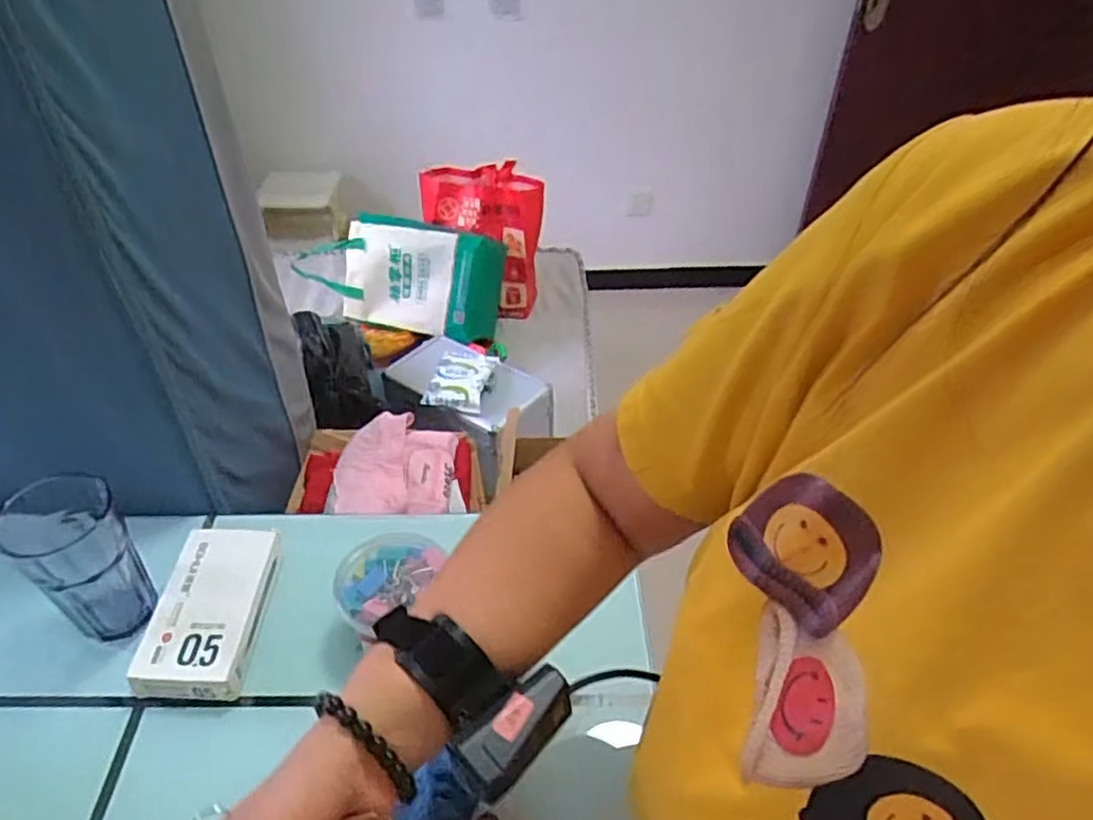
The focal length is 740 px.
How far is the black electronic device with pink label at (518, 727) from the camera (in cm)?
37.0
